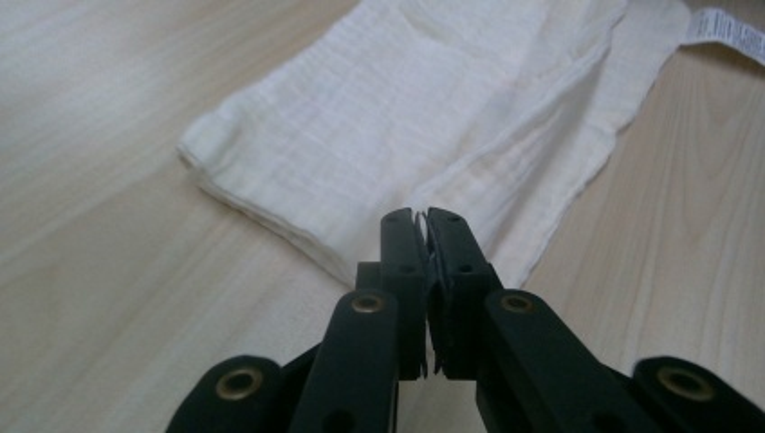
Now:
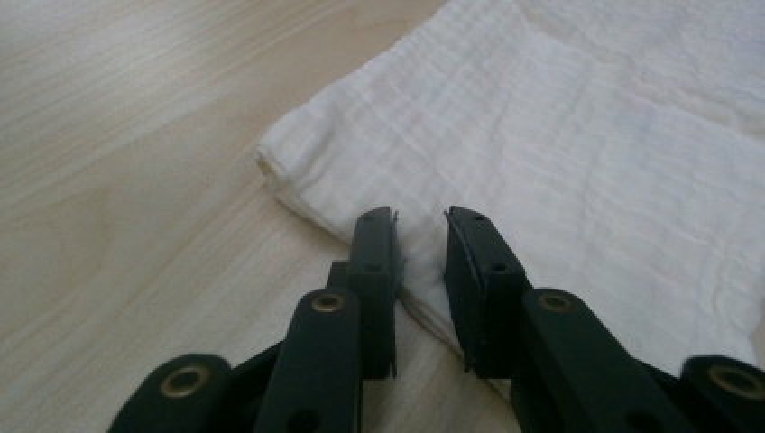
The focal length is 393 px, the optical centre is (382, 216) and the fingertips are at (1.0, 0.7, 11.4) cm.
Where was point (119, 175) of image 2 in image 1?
[69, 248]
